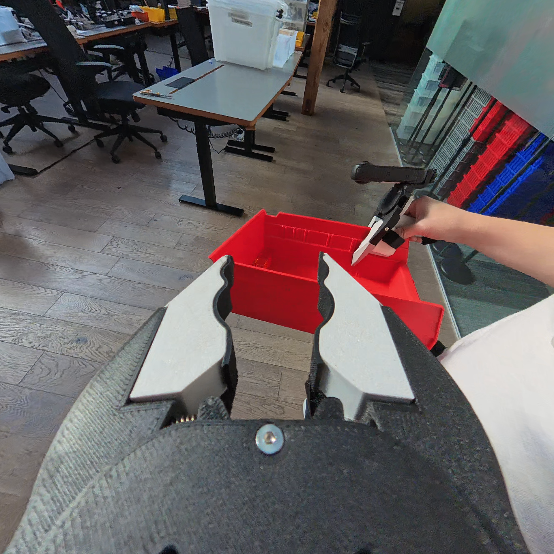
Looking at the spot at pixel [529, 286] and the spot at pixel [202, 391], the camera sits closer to the spot at pixel [202, 391].
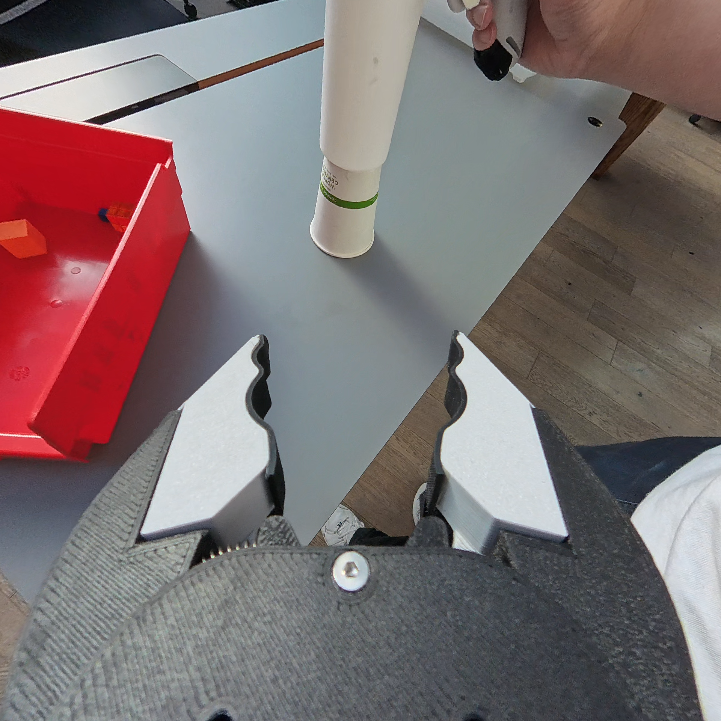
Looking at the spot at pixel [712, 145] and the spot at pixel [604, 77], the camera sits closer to the spot at pixel [604, 77].
